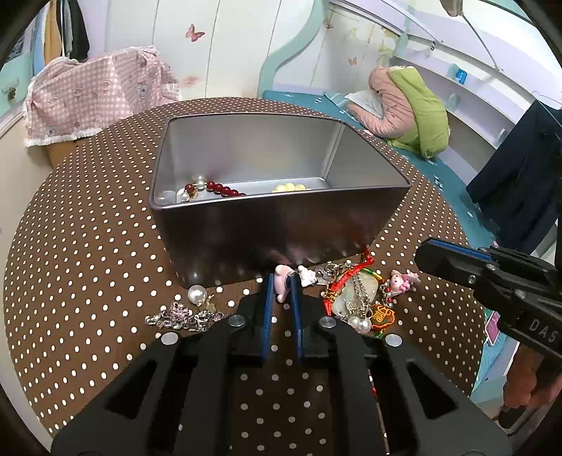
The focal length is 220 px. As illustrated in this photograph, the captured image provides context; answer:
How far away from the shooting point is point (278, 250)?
0.114 m

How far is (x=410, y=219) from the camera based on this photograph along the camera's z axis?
0.205m

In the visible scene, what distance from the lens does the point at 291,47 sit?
113.0cm

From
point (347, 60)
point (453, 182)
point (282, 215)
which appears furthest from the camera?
point (347, 60)

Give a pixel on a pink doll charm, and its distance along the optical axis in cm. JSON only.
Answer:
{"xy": [400, 282], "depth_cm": 13.7}

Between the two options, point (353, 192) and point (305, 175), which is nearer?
point (353, 192)

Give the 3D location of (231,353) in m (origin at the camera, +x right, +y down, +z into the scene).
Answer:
(-0.017, 0.043, 0.062)

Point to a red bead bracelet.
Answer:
[221,189]

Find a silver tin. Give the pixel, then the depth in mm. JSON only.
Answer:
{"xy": [281, 224], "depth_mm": 97}

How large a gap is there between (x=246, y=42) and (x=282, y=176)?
1458 millimetres

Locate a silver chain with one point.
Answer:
[183,316]

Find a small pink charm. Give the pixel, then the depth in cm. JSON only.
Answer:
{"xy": [281, 293], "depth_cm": 12.1}

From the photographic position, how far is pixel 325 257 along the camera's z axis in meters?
0.142

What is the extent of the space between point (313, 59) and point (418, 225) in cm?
162.4

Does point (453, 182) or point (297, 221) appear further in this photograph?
point (453, 182)

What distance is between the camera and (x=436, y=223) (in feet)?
0.695

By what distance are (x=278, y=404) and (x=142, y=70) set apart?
4.051 ft

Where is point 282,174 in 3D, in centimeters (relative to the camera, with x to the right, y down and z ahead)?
(0.2, -4.7, 19.6)

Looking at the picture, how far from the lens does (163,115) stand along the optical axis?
27.8cm

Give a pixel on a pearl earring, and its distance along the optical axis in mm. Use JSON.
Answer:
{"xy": [197, 295], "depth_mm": 109}

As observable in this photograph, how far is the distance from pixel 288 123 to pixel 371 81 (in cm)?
147.3

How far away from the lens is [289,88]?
1.392 meters

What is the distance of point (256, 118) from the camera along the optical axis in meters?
0.144
